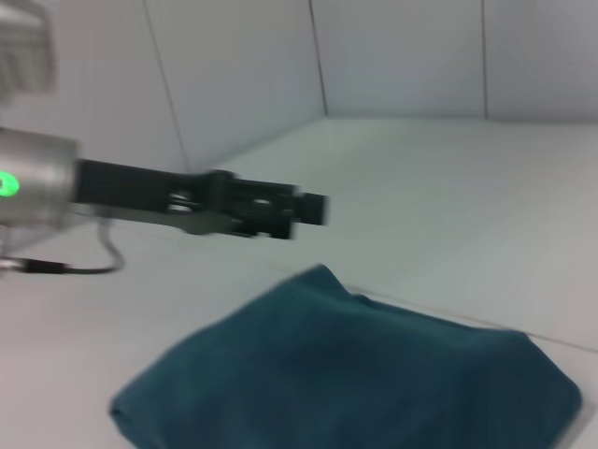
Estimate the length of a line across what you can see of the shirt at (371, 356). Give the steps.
Actual size ≈ 31.6 cm
Edges: (162, 356), (547, 356)
Size in pixels = 547 - 162 = 385 px
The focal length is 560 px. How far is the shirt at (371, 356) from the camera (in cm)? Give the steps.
Depth = focal length · actual size / size in pixels = 560 · 31.6 / 385 = 46.0 cm
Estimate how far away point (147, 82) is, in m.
0.967
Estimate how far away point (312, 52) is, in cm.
124.3
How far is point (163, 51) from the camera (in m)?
0.980
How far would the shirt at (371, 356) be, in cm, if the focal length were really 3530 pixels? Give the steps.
Depth = focal length · actual size / size in pixels = 3530 · 31.6 / 385 = 289.7 cm
